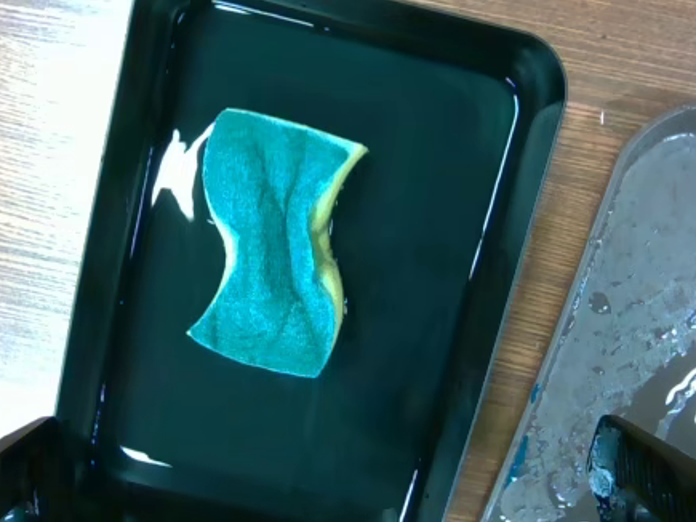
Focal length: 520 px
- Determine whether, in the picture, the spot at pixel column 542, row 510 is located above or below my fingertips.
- The spot at pixel column 542, row 510 appears below the fingertips in the picture.
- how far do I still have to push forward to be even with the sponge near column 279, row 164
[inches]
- The forward distance from the fingertips along the gripper's axis to the sponge near column 279, row 164 is 6.1 inches.
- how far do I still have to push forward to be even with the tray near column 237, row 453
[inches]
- The forward distance from the fingertips along the gripper's axis to the tray near column 237, row 453 is 5.2 inches.
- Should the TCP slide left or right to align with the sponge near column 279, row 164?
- Relative to my fingers, the sponge near column 279, row 164 is on my left.
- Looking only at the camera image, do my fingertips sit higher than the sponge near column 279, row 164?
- No.
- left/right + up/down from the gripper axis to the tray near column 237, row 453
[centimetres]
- In the tool frame, pointing the fingers straight at the tray near column 237, row 453 calls for a shift of 5.0 centimetres left and 14.3 centimetres down.
